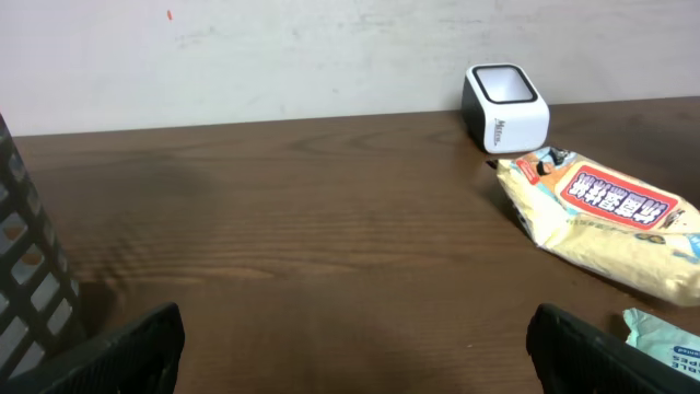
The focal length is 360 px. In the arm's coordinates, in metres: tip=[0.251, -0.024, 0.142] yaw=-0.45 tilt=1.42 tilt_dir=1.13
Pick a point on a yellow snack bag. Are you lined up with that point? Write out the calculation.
Yellow snack bag: at (618, 226)
Spot straight below the gripper: below the picture
Gap right in the picture ≈ 0.226 m
Gap up in the picture ≈ 0.176 m
Picture right, in the arm's axes = (cos(yaw), sin(yaw)) = (cos(-0.45), sin(-0.45)) = (0.900, -0.435)
Picture up, in the arm's axes = (-sin(yaw), cos(yaw)) = (0.435, 0.900)
Move = gap right · picture right + gap up · picture up = 0.226 · (0.900, -0.435) + 0.176 · (0.435, 0.900) = (0.280, 0.060) m
Goal = tip + move = (0.251, -0.024) + (0.280, 0.060) = (0.531, 0.036) m
Distance to move = √(0.280² + 0.060²) = 0.286 m
Lined up (within 0.02 m)? 0.286 ≥ 0.02, so no
